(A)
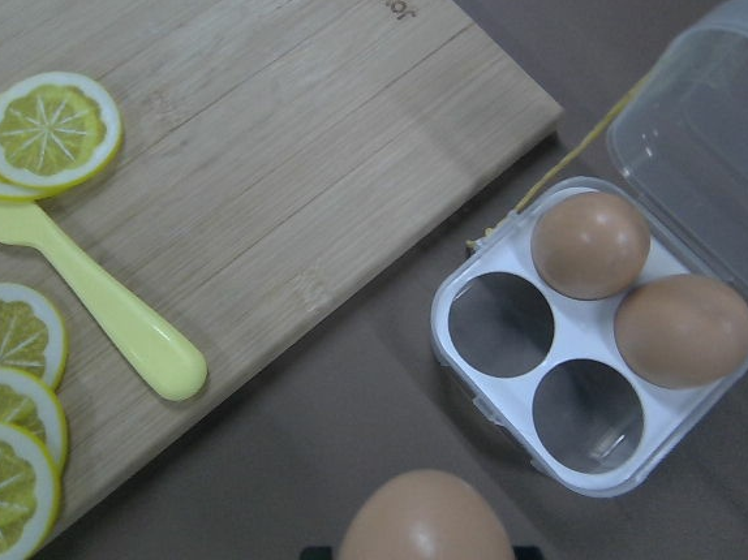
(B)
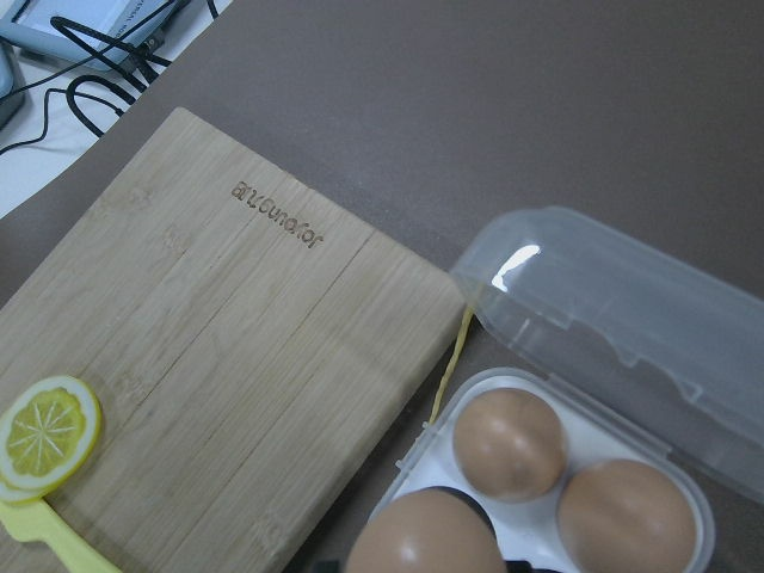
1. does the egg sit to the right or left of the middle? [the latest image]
right
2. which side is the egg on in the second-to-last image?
right
